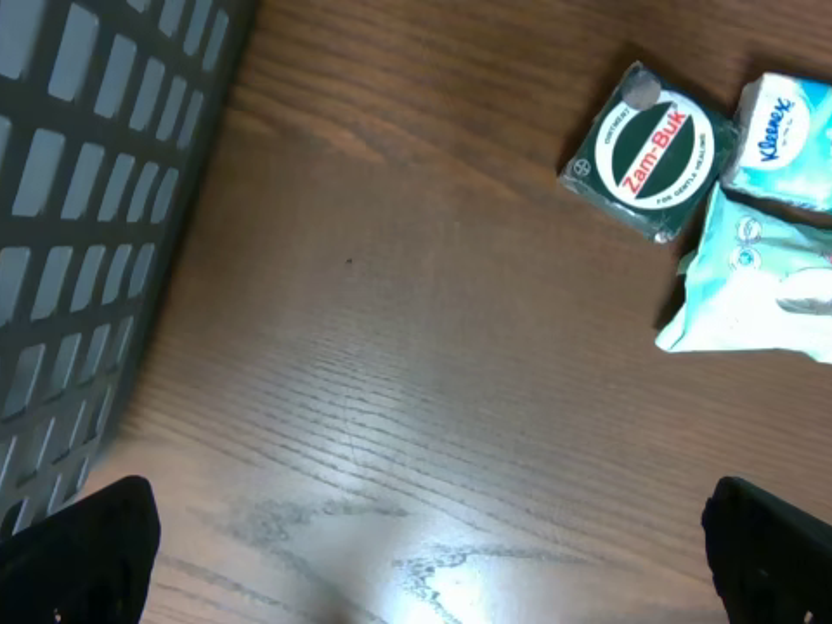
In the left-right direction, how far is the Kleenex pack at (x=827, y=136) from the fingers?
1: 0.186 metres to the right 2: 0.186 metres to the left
1
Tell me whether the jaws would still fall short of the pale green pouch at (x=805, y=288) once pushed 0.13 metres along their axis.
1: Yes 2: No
1
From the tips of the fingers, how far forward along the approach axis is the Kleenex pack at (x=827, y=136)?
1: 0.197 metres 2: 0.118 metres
1
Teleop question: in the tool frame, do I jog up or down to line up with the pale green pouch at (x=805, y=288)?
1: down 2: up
1
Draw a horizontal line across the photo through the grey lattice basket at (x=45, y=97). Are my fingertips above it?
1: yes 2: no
2
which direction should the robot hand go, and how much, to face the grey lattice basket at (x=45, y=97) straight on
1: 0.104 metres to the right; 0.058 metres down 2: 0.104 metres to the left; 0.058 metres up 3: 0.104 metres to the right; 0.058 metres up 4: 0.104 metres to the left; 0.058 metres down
2
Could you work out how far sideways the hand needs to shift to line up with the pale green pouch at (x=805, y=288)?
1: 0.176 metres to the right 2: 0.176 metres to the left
1
